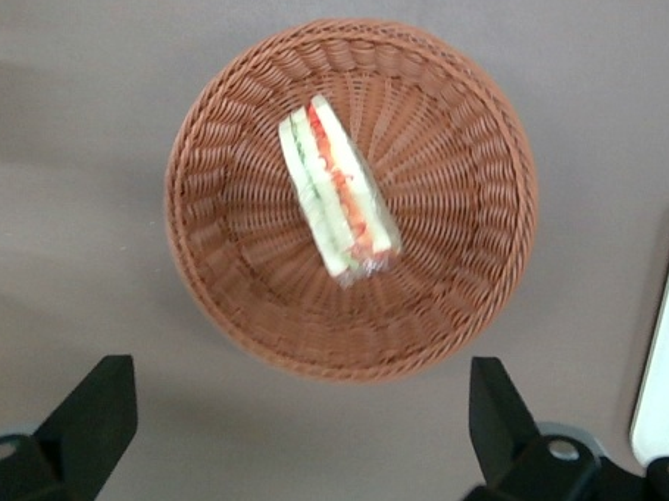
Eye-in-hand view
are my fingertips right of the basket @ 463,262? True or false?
false
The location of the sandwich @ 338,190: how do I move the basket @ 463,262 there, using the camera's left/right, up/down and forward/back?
left 4.2 inches, then up 2.5 inches, then back 3.7 inches
